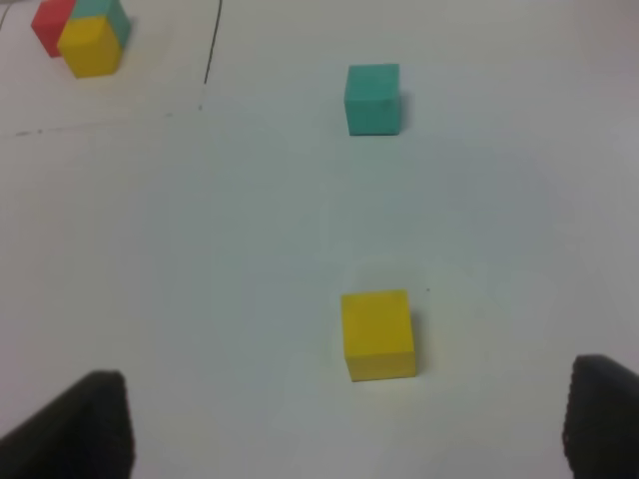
Question: What's the camera-distance offset of point (596, 211) beyond point (361, 368) (mm)? Leave out the unit.
Answer: 66

Question: What is the distance between the camera and point (623, 374) (mm)? Leave out the unit.
Answer: 106

Question: does the camera sit more than 700 mm from point (408, 377)
Answer: no

Question: Could you estimate how far point (24, 257) is from the camera (mm)? Leave out the unit.
Answer: 477

Question: distance from camera to point (221, 88) (mm)? Leave out the unit.
Answer: 570

